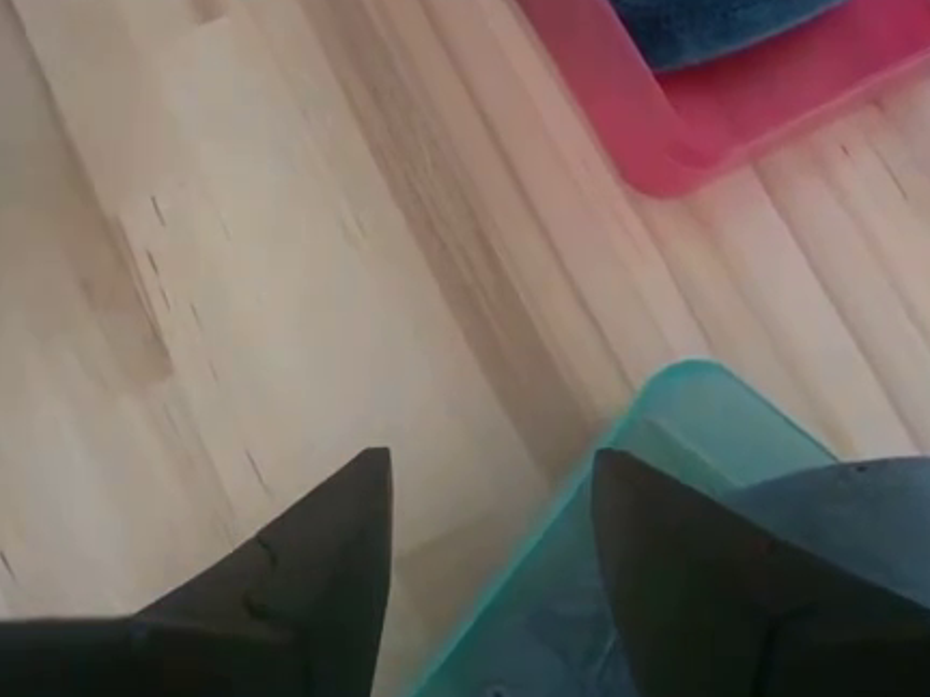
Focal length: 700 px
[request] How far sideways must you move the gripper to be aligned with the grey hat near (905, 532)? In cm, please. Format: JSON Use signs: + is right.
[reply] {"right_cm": 10.3}
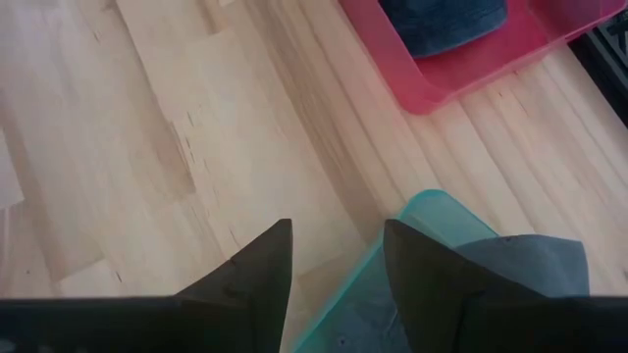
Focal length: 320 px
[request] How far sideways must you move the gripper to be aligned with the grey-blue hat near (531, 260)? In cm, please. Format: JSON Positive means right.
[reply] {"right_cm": 10.6}
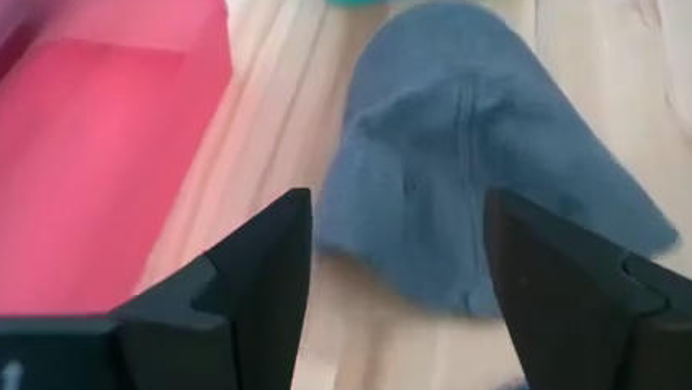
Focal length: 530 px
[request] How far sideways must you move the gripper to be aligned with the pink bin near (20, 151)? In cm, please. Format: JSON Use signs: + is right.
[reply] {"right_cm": -23.6}
